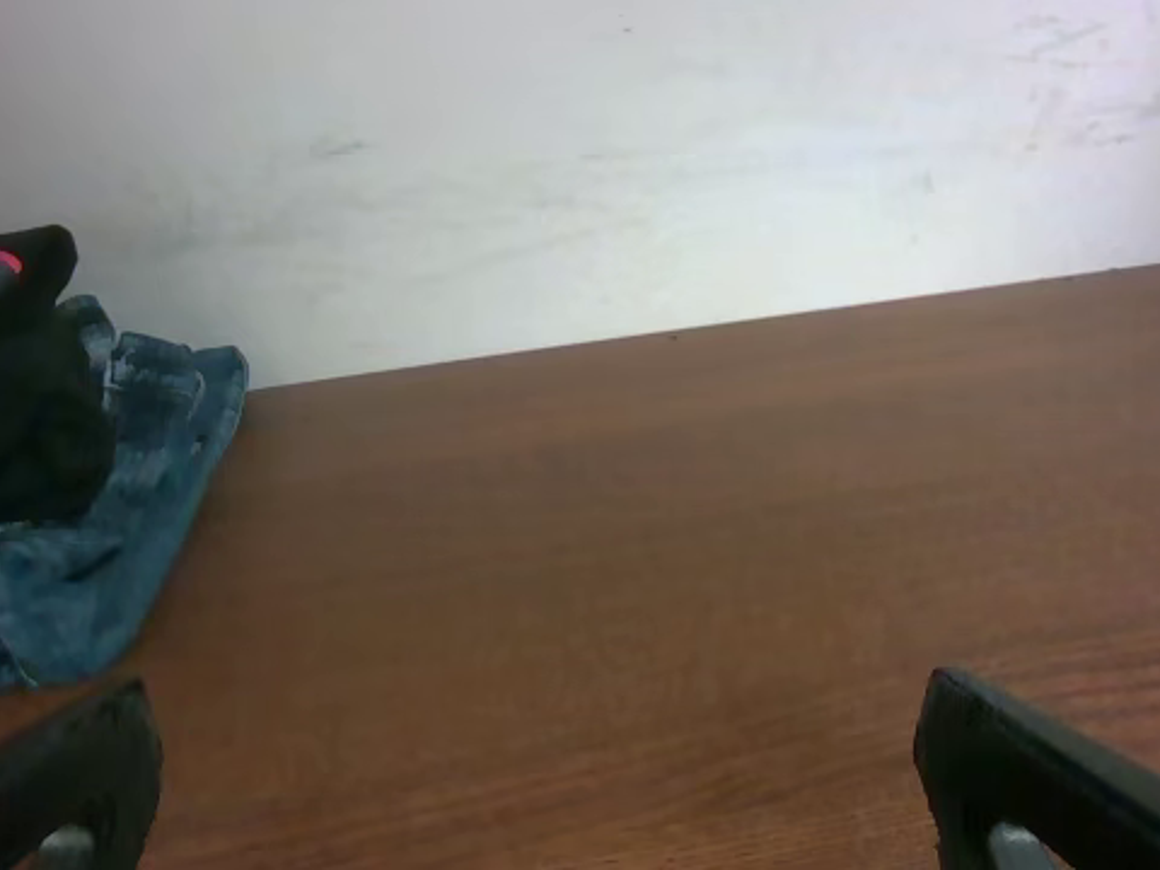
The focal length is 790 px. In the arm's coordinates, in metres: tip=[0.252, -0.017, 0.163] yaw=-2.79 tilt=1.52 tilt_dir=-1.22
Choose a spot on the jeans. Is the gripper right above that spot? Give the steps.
Jeans: pixel (35, 593)
Where the gripper would land: below the picture
Gap right in the picture: about -0.235 m
Gap up in the picture: about 0.199 m
Picture right, in the arm's axes = (cos(yaw), sin(yaw)) = (cos(-2.79), sin(-2.79)) = (-0.939, -0.344)
Picture up, in the arm's axes = (-sin(yaw), cos(yaw)) = (0.344, -0.939)
Move = gap right * picture right + gap up * picture up = -0.235 * (-0.939, -0.344) + 0.199 * (0.344, -0.939) = (0.289, -0.106) m
Target = tip + move = (0.252, -0.017) + (0.289, -0.106) = (0.541, -0.123) m
Length of the move = sqrt(0.289^2 + (-0.106)^2) = 0.308 m
Lined up (within 0.02 m)? 0.308 >= 0.02, so no
